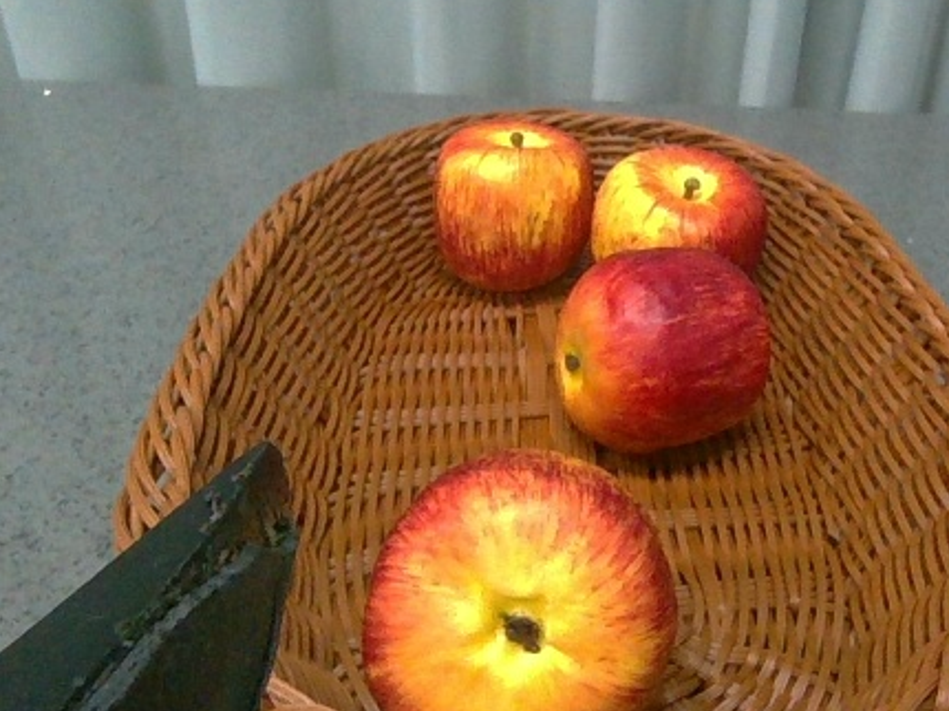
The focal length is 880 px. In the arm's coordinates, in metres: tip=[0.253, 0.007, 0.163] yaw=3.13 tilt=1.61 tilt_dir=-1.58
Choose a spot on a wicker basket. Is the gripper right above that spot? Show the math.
Wicker basket: pixel (864, 634)
Going straight down, the gripper lands: below the picture
Offset right in the picture ≈ 0.077 m
Offset up in the picture ≈ 0.083 m
Picture right, in the arm's axes = (cos(yaw), sin(yaw)) = (cos(3.13), sin(3.13)) = (-1.000, 0.012)
Picture up, in the arm's axes = (-sin(yaw), cos(yaw)) = (-0.012, -1.000)
Move = offset right * picture right + offset up * picture up = 0.077 * (-1.000, 0.012) + 0.083 * (-0.012, -1.000) = (-0.078, -0.082) m
Goal = tip + move = (0.253, 0.007) + (-0.078, -0.082) = (0.175, -0.075) m
Length of the move = sqrt((-0.078)^2 + (-0.082)^2) = 0.113 m
Lined up (within 0.02 m)? 0.113 >= 0.02, so no
